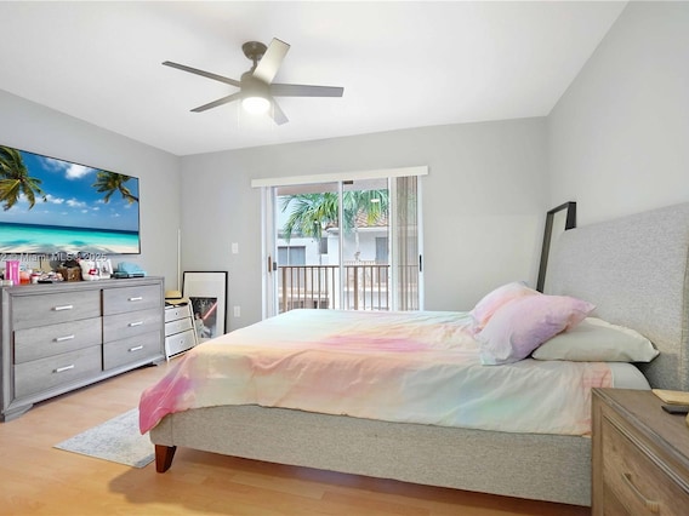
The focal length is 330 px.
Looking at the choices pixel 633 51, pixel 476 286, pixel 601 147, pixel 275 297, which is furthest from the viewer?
pixel 275 297

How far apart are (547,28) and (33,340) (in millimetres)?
3920

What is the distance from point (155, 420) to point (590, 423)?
189 cm

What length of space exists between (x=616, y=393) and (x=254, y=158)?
3.86m

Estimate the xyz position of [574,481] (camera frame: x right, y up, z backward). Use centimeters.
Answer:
(86, -84, -126)

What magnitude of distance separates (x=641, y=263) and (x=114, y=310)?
3680 millimetres

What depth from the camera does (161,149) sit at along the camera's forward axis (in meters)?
3.99

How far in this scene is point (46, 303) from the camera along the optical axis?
244 centimetres

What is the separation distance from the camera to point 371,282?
4666mm

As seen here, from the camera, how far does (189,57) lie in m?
2.18

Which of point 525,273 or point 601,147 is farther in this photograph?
point 525,273

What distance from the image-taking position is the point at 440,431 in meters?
1.39

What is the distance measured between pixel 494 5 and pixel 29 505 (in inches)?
129

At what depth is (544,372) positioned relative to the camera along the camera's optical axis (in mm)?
1327

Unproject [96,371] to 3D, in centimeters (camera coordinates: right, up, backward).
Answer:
(-209, -95, -278)

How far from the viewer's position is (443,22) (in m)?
1.88

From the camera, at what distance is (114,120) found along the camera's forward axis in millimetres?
3133

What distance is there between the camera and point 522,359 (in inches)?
56.0

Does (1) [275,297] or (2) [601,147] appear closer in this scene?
(2) [601,147]

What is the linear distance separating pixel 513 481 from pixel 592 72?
247cm

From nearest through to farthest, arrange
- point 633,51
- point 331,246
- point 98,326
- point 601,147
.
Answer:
point 633,51, point 601,147, point 98,326, point 331,246

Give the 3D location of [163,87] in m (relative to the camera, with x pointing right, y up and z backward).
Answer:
(-1.39, 1.31, -2.54)

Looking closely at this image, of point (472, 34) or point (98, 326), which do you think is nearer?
point (472, 34)
